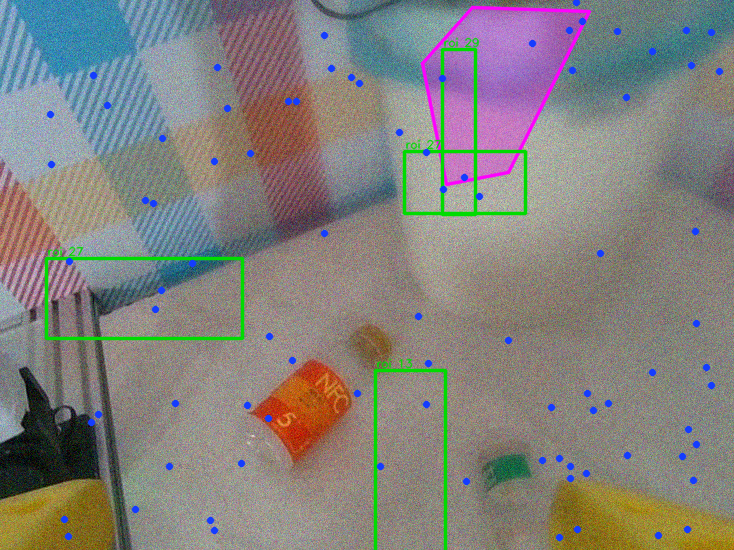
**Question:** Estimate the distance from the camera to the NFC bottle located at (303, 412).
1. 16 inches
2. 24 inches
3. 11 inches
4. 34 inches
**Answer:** 1

